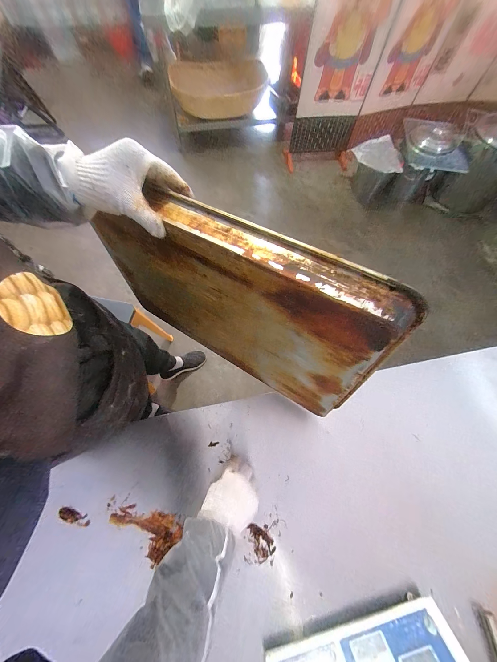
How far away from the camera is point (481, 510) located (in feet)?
1.977

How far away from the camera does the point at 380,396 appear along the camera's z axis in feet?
2.097

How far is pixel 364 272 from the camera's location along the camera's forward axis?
27.2cm

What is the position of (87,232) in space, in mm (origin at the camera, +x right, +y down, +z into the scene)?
(-1033, -630, 1630)

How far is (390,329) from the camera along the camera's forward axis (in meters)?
0.259

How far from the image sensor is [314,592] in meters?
0.514

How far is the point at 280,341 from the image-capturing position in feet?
1.318

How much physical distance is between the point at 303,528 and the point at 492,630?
0.379 m

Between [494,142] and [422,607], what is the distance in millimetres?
2414

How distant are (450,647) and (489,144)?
2.443m

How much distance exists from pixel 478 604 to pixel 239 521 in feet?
1.718

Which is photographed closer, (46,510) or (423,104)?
(46,510)

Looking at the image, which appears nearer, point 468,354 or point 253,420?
point 253,420

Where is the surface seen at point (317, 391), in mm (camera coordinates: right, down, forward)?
(126, 110, 465)

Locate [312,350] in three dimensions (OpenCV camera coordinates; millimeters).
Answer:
(94, 28, 370)

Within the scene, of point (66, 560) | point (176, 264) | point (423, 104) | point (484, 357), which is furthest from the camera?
point (423, 104)

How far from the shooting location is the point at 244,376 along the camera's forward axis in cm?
149.2

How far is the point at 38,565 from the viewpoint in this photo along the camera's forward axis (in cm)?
49.9

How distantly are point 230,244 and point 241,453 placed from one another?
0.490m

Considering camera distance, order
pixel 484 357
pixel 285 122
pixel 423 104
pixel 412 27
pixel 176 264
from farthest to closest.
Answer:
pixel 285 122 > pixel 423 104 > pixel 412 27 > pixel 484 357 > pixel 176 264

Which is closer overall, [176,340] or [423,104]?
[176,340]

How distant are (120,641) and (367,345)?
0.440 metres

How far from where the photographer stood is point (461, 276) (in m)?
1.792
